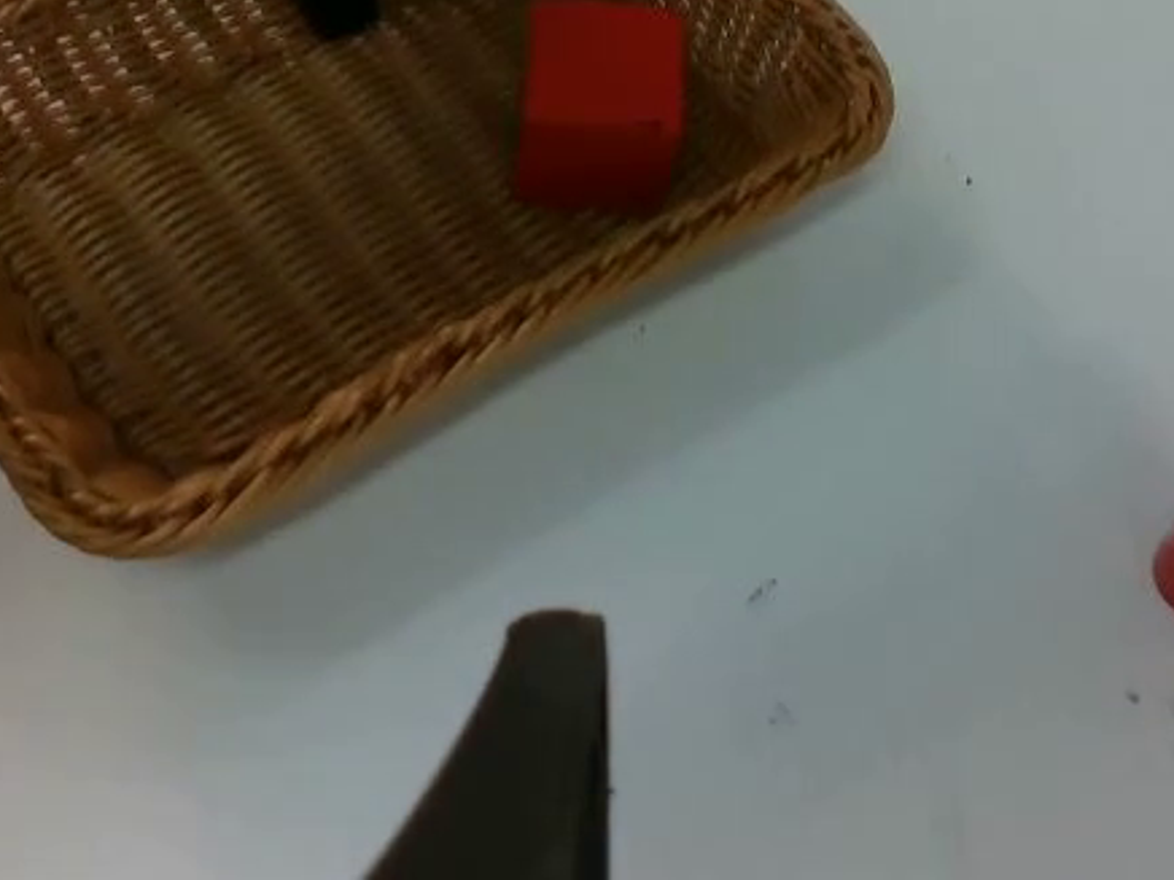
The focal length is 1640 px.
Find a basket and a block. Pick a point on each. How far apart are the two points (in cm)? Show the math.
Basket: at (192, 240), depth: about 52.5 cm
Block: at (604, 60), depth: about 50.9 cm
Difference in the image plane: about 14.3 cm
Depth difference = 52.5 - 50.9 = 1.6 cm
Straight-line distance = sqrt(difference in the image plane^2 + depth difference^2) = sqrt(14.3^2 + 1.6^2) = 14.4 cm
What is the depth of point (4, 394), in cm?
44.0
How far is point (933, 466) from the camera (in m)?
0.52
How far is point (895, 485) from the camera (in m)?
0.52
